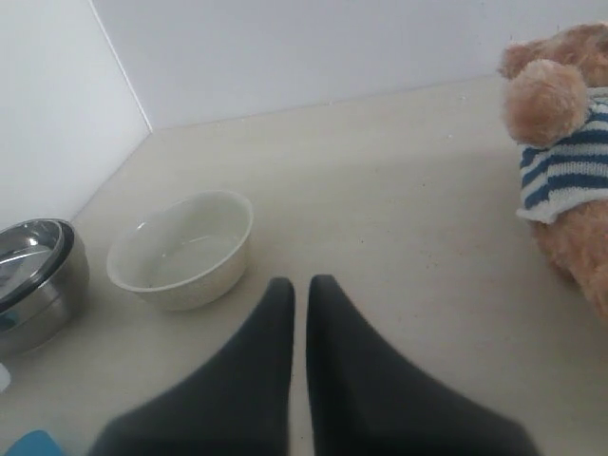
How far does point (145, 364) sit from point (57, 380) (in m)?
0.074

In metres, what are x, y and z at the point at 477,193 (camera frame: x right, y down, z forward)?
(0.163, -0.012, 0.438)

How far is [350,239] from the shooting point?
428mm

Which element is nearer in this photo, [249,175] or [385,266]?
[385,266]

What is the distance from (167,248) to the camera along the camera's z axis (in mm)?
450

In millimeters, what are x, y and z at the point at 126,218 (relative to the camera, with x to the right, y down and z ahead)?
(-210, 14, 564)

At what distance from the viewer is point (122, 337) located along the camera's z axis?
0.392 m

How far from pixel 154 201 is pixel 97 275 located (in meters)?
0.132

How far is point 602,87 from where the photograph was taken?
320mm

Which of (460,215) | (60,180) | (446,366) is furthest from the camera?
(60,180)

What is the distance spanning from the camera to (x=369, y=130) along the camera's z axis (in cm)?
60.3

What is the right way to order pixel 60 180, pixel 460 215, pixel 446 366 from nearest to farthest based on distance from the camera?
pixel 446 366, pixel 460 215, pixel 60 180

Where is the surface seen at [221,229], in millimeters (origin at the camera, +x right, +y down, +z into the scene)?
(-79, 22, 457)

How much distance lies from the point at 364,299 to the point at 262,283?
9.4 centimetres

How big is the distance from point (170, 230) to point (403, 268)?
0.735 ft

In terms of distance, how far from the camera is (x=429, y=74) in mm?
667

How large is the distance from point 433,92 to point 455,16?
9.8 cm

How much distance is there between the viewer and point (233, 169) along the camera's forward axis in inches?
23.83

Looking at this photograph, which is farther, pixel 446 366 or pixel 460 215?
pixel 460 215

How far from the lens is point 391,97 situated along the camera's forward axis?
67.5cm

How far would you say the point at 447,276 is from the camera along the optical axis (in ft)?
1.183

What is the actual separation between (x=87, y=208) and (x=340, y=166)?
332 millimetres

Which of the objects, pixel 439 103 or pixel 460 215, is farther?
pixel 439 103
